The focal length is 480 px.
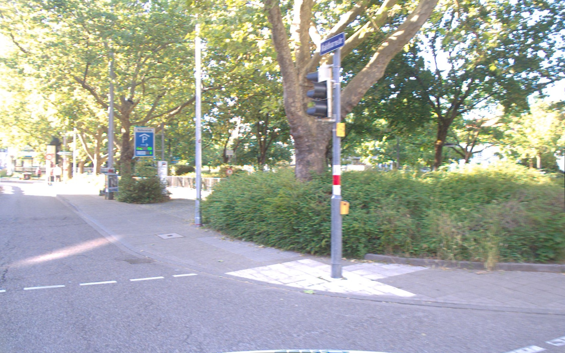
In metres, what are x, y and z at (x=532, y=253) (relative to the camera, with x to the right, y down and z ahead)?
(4.00, 1.24, 7.75)

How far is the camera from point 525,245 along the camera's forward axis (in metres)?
7.71

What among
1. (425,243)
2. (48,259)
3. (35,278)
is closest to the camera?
(35,278)

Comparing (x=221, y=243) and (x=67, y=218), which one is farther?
(x=67, y=218)

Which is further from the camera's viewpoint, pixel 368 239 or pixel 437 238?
pixel 368 239

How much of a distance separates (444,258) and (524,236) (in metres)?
1.33

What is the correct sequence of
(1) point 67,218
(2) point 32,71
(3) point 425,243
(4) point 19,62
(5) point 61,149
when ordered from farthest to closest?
(5) point 61,149, (2) point 32,71, (4) point 19,62, (1) point 67,218, (3) point 425,243

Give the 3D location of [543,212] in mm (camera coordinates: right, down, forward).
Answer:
(4242, 617, 7877)

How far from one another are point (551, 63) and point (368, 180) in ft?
35.0

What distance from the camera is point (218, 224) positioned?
12.0 m

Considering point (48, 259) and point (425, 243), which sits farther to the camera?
point (48, 259)

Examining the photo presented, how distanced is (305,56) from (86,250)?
6161mm

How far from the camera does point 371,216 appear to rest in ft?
28.6

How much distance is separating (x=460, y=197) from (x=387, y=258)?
363 centimetres

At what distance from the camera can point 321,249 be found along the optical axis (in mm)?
8901

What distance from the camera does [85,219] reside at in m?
16.3

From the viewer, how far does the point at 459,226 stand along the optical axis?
8158mm

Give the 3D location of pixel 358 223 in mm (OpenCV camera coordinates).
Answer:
(1257, 843, 8405)

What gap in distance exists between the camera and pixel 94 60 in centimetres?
2033

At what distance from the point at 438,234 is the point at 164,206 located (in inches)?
604

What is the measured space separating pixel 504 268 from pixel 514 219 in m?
0.99

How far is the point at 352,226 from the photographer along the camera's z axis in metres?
8.57

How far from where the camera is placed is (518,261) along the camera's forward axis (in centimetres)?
761
